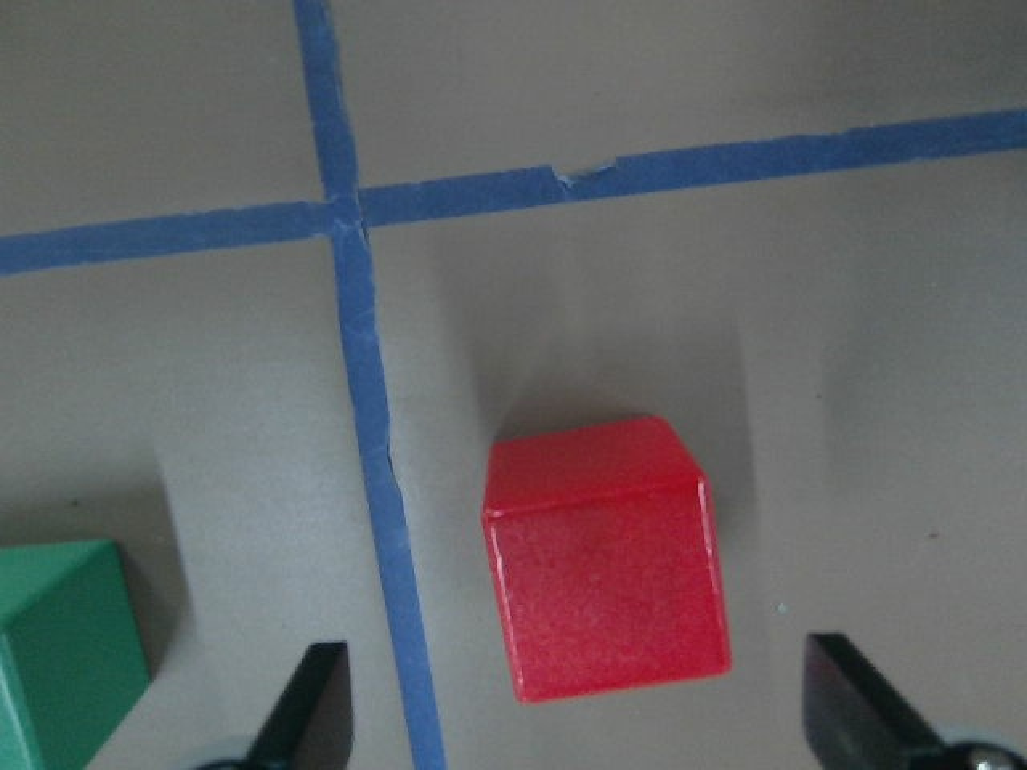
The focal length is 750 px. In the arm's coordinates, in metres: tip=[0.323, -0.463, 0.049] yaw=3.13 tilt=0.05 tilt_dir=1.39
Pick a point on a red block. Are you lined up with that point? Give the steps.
Red block: at (597, 520)
Going straight down, the gripper lands at: (570, 640)
Offset right in the picture: about 0.006 m
Offset up in the picture: about 0.028 m
Picture right, in the arm's axes = (cos(yaw), sin(yaw)) = (cos(3.13), sin(3.13)) = (-1.000, 0.012)
Picture up, in the arm's axes = (-sin(yaw), cos(yaw)) = (-0.012, -1.000)
Move = offset right * picture right + offset up * picture up = 0.006 * (-1.000, 0.012) + 0.028 * (-0.012, -1.000) = (-0.006, -0.028) m
Goal = tip + move = (0.323, -0.463) + (-0.006, -0.028) = (0.317, -0.491) m
Length of the move = sqrt((-0.006)^2 + (-0.028)^2) = 0.029 m
Lined up (within 0.02 m)? 0.029 >= 0.02, so no
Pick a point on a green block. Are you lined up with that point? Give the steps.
Green block: at (73, 664)
Going straight down, the gripper lands at: (570, 640)
Offset right in the picture: about -0.125 m
Offset up in the picture: about -0.015 m
Picture right, in the arm's axes = (cos(yaw), sin(yaw)) = (cos(3.13), sin(3.13)) = (-1.000, 0.012)
Picture up, in the arm's axes = (-sin(yaw), cos(yaw)) = (-0.012, -1.000)
Move = offset right * picture right + offset up * picture up = -0.125 * (-1.000, 0.012) + (-0.015) * (-0.012, -1.000) = (0.125, 0.013) m
Goal = tip + move = (0.323, -0.463) + (0.125, 0.013) = (0.448, -0.450) m
Length of the move = sqrt(0.125^2 + 0.013^2) = 0.126 m
Lined up (within 0.02 m)? 0.126 >= 0.02, so no
